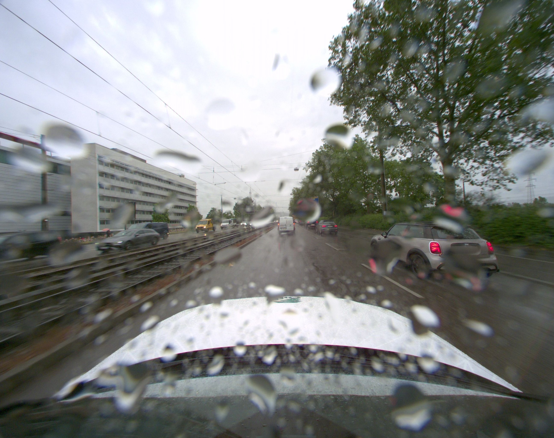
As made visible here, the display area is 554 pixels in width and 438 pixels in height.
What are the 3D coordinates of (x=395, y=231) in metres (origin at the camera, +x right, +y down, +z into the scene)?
(3.65, 0.44, 6.58)

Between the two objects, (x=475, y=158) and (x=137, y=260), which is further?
(x=475, y=158)

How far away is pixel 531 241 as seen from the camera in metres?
8.46

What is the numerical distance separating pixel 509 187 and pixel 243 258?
17.2 metres

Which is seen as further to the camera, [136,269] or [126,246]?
[126,246]

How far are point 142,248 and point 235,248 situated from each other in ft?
30.5

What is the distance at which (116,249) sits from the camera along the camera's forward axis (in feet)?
46.1

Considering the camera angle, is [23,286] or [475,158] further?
[475,158]

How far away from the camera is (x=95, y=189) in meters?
57.9

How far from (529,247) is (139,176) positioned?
91478 millimetres

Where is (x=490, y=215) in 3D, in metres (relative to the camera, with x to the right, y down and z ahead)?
(10.71, -0.10, 10.61)

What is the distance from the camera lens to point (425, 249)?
196 inches

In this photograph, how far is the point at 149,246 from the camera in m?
16.2

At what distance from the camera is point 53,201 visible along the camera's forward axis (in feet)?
204

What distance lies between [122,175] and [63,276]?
75.3 meters

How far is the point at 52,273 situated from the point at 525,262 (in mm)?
16685

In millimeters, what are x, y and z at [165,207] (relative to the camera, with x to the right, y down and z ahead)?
(-26075, -2375, 47039)

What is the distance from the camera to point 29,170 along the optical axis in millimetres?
56709

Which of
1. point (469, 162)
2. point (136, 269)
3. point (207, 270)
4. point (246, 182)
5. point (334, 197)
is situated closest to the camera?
point (207, 270)

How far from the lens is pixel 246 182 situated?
21.8m

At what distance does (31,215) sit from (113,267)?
257ft

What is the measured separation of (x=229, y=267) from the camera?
696 cm

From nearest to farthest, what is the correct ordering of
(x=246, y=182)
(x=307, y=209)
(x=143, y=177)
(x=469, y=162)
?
1. (x=469, y=162)
2. (x=246, y=182)
3. (x=307, y=209)
4. (x=143, y=177)
